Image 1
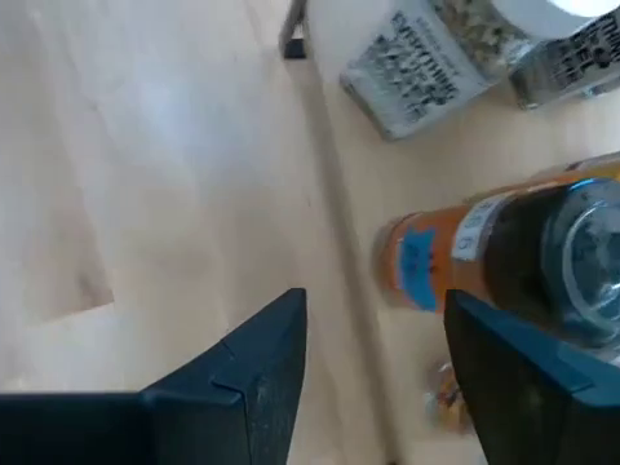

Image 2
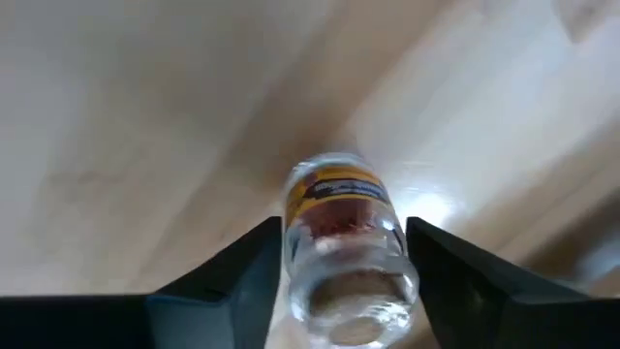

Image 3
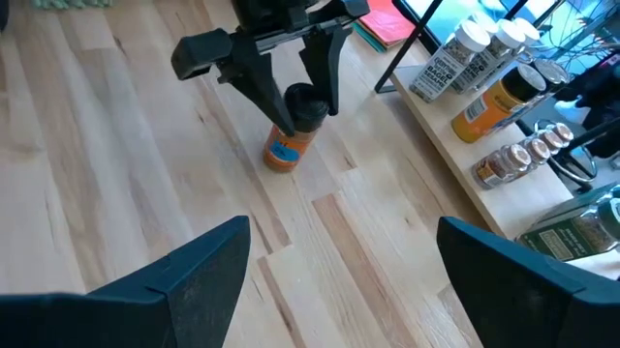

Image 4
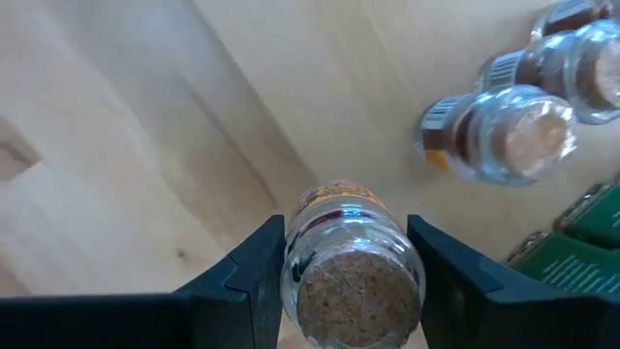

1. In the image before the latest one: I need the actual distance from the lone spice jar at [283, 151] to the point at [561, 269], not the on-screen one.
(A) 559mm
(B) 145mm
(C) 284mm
(C)
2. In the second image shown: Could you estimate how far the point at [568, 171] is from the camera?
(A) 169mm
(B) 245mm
(A)
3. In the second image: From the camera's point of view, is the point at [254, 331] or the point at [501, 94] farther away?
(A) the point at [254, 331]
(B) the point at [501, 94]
(B)
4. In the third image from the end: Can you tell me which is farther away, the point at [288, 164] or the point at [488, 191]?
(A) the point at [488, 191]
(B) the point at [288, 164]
(A)
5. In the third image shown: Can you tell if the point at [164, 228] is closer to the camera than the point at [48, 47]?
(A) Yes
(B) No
(A)
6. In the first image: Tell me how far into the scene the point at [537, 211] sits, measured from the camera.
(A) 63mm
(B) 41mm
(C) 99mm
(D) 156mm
(C)
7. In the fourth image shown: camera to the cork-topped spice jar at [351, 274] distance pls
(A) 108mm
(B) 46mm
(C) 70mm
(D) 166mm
(C)
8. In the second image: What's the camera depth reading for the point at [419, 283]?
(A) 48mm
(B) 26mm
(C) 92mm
(C)
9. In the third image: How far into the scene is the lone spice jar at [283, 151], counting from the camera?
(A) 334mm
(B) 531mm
(A)
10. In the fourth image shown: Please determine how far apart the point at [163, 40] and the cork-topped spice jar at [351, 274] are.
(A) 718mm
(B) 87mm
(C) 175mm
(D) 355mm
(C)
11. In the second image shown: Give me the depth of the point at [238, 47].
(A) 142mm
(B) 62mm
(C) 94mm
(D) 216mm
(C)
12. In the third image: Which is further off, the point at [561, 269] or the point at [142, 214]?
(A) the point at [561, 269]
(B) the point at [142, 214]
(B)
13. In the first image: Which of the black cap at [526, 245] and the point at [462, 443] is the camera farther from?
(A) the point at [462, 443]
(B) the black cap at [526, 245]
(A)
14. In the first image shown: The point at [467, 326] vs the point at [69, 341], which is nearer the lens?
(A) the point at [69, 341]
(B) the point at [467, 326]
(B)
